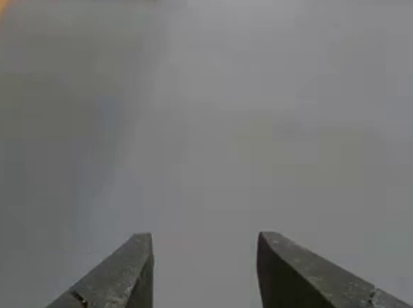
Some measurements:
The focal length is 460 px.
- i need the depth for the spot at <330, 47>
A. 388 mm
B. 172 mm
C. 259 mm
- A
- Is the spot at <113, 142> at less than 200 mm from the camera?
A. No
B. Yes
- A
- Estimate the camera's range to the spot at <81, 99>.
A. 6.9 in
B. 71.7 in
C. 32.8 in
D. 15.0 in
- D
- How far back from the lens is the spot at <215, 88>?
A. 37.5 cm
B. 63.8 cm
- A
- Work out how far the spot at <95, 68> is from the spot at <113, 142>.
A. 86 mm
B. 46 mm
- A
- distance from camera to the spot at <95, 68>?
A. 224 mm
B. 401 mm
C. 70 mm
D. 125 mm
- B
